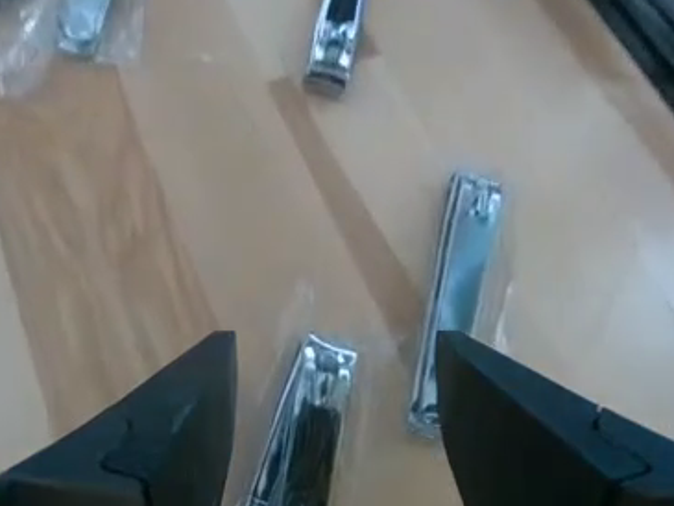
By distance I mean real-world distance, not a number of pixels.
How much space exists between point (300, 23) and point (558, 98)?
0.096 metres

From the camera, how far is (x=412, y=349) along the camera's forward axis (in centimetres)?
16.8

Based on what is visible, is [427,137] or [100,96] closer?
[100,96]

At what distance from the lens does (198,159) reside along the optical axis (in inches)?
6.95

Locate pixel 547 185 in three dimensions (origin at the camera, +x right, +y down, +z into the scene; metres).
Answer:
(0.069, -0.022, 0.203)

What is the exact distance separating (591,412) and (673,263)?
0.490 ft

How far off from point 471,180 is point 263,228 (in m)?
0.065

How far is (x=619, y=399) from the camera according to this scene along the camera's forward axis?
177 millimetres

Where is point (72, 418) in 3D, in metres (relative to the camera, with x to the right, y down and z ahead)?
(-0.064, 0.040, 0.140)

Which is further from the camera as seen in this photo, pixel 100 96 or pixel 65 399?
pixel 100 96

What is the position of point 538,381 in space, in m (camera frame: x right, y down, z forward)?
(0.028, 0.018, 0.086)

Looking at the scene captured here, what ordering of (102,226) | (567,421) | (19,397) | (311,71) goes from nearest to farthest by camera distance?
1. (567,421)
2. (19,397)
3. (102,226)
4. (311,71)

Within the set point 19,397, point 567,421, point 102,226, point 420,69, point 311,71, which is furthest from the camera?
point 420,69

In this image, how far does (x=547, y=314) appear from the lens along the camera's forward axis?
0.183 m

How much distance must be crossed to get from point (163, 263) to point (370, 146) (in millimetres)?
76

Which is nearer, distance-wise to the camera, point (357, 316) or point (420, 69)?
point (357, 316)

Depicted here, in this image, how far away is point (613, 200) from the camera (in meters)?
0.207

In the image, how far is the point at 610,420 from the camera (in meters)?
0.074

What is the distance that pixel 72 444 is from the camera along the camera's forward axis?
0.062 m

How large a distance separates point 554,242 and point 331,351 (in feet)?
0.277

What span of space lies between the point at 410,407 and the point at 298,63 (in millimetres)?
116

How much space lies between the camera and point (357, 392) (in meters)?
0.159

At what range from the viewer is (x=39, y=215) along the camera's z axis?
0.518 ft
